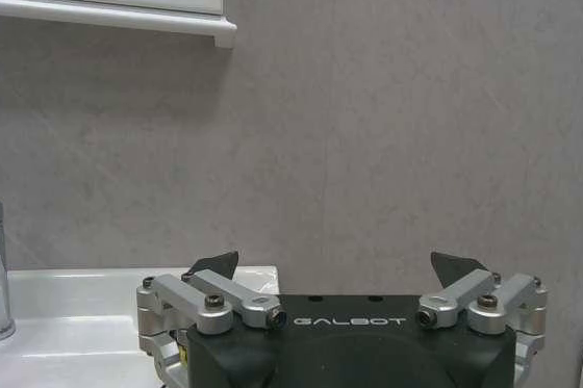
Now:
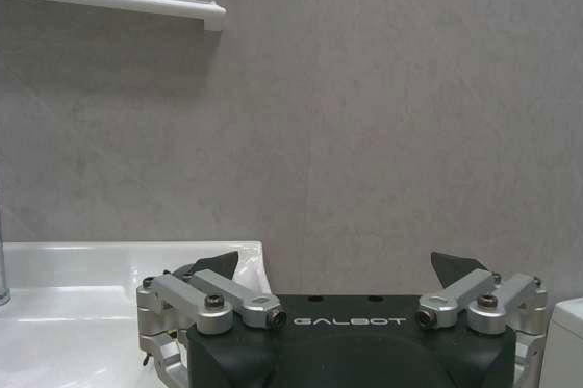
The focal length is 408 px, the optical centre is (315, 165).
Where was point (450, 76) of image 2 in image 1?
[473, 89]
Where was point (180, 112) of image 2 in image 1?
[191, 133]
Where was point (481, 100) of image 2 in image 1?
[507, 113]
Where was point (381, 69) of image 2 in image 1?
[401, 83]
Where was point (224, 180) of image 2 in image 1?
[237, 202]
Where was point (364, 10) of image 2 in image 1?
[382, 22]
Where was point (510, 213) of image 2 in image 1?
[540, 233]
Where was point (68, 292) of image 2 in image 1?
[75, 323]
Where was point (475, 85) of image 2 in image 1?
[500, 98]
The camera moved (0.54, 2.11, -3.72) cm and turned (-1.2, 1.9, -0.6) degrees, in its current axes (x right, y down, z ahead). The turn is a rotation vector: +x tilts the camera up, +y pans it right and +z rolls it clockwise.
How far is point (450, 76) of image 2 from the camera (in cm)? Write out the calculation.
Match in image 1: (473, 89)
Lens distortion: small
Without the rotation = (473, 89) rotated by (1.2, -1.9, 0.6) degrees = (459, 83)
Shift in x = 459 - 450 = 9 px, too small to triangulate
Estimated depth ≈ 79.8 cm
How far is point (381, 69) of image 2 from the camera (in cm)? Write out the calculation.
Match in image 1: (401, 83)
Lens distortion: small
Without the rotation = (401, 83) rotated by (1.2, -1.9, 0.6) degrees = (388, 75)
Shift in x = 388 - 381 = 7 px, too small to triangulate
Estimated depth ≈ 76.1 cm
